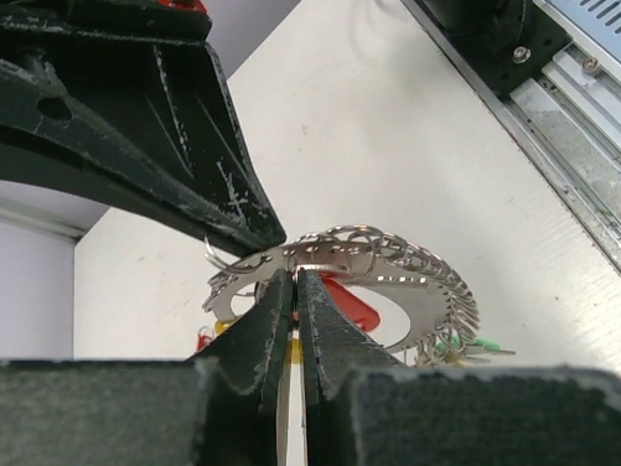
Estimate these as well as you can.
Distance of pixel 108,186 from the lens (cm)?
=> 15.4 cm
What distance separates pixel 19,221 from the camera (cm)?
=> 86.6 cm
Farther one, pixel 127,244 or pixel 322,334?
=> pixel 127,244
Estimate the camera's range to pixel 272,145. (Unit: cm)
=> 59.7 cm
